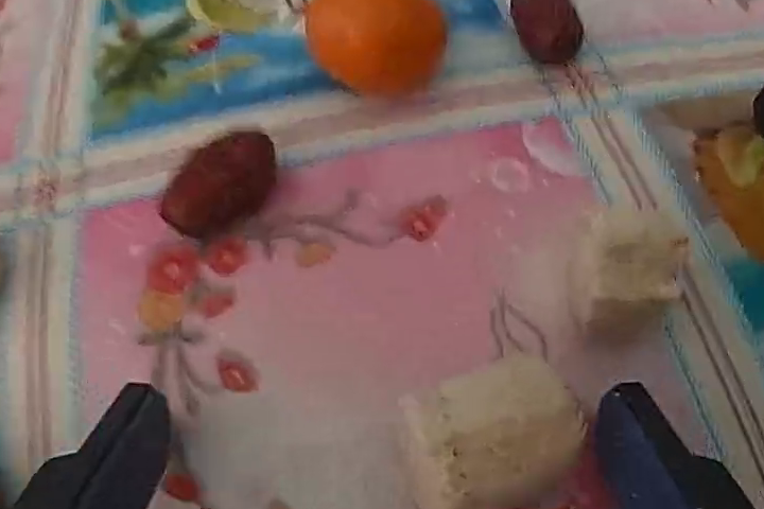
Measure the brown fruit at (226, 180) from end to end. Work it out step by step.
Actual size ≈ 2.9 cm
Edges: (162, 216), (275, 154)
Size in pixels = sqrt((275 - 162)^2 + (216 - 154)^2) = 129 px
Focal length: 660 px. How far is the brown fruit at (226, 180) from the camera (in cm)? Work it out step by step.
Distance = focal length * actual size / size in pixels = 660 * 2.9 / 129 = 14.8 cm
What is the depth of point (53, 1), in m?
0.199
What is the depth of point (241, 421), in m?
0.122
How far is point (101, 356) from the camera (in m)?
0.130
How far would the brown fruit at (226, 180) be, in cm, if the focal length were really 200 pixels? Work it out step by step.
Distance = focal length * actual size / size in pixels = 200 * 2.9 / 129 = 4.5 cm
